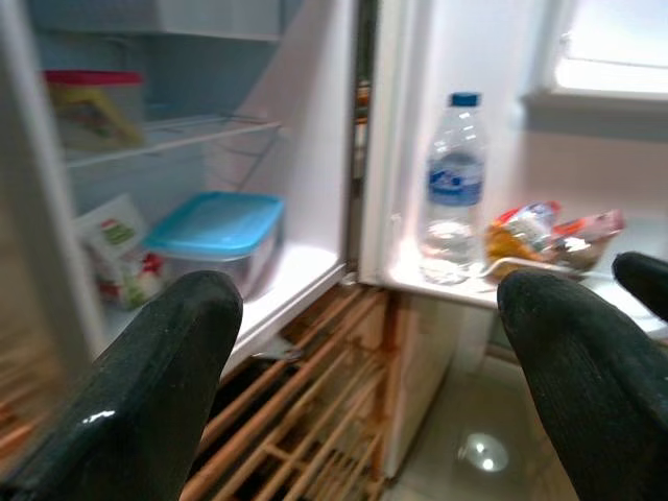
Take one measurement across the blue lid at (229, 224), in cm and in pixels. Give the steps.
Actual span ≈ 13.5 cm
Edges: (160, 223), (274, 226)
Apparent span = √((274 − 160)² + (226 − 223)²) = 114 px
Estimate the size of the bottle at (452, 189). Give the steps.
Actual span ≈ 22.0 cm
Edges: (444, 284), (462, 93)
Apparent span = √((462 − 444)² + (284 − 93)²) = 192 px
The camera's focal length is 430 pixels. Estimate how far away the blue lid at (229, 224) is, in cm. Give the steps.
Distance = focal length × actual span / apparent span = 430 × 13.5 / 114 = 50.9 cm
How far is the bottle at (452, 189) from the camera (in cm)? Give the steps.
Distance = focal length × actual span / apparent span = 430 × 22.0 / 192 = 49.3 cm
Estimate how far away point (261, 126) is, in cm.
55.1
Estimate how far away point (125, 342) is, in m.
0.07
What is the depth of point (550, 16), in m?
0.40
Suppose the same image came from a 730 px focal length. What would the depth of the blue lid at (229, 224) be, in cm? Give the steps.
Distance = focal length × actual span / apparent span = 730 × 13.5 / 114 = 86.4 cm
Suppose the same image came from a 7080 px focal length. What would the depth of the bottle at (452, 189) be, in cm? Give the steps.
Distance = focal length × actual span / apparent span = 7080 × 22.0 / 192 = 811.2 cm
